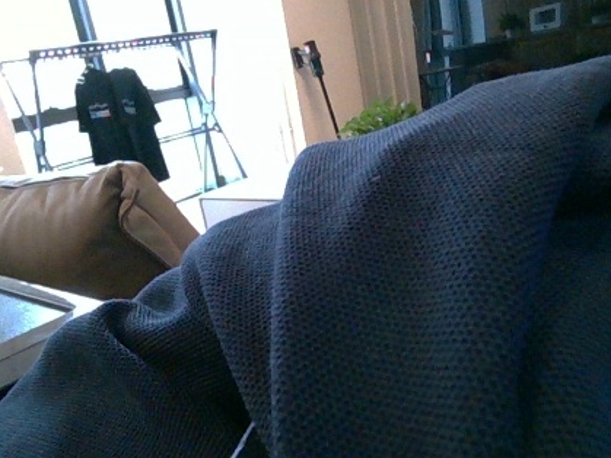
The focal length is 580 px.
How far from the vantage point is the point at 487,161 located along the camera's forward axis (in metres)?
0.072

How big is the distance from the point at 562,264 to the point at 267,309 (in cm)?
3.8

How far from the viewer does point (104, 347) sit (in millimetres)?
106

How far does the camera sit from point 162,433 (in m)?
0.097

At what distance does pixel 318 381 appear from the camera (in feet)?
0.209

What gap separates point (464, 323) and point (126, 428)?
6.4 cm

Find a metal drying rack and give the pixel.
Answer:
[130,43]

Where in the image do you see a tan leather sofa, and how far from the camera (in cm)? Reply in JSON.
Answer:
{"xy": [59, 226], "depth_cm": 68.6}

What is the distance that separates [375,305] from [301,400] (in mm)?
13

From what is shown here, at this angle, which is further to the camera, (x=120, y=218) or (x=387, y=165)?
(x=120, y=218)

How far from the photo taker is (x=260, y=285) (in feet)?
0.260

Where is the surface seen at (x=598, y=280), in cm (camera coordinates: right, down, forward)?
(3.7, 0.6, 7.2)

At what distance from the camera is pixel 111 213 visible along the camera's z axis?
2.152 feet

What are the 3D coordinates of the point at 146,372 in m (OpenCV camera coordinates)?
(-0.028, 0.026, 0.103)

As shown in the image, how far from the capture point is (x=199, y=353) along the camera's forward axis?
0.100m

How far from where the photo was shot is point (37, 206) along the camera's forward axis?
2.367 feet

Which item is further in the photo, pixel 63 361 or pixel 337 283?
pixel 63 361

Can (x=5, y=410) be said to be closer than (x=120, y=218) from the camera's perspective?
Yes
